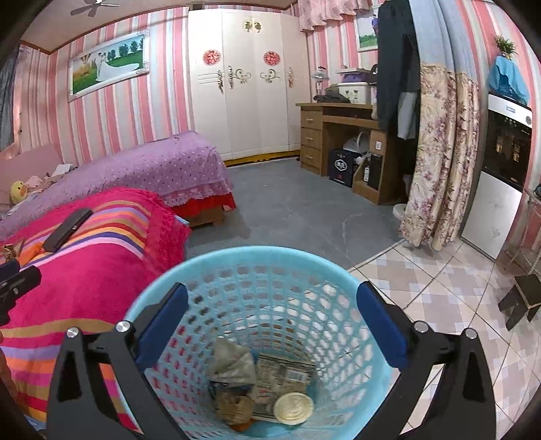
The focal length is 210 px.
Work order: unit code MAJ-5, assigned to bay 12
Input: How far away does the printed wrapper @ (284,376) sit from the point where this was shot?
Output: Approximately 263 mm.
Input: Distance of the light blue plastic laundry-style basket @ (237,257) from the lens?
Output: Approximately 254 mm.
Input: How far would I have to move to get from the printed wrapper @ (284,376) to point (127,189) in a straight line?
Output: Approximately 581 mm.
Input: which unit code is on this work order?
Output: The unit code is MAJ-5.
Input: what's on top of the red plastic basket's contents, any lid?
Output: No lid, and the basket is light blue
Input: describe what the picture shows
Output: A room with pink striped walls, beds with colorful covers, a white wardrobe and a wooden desk, with a light blue plastic basket holding a few items in the foreground.
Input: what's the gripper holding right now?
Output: Nothing, the jaws look empty
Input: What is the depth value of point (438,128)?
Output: Approximately 608 mm.
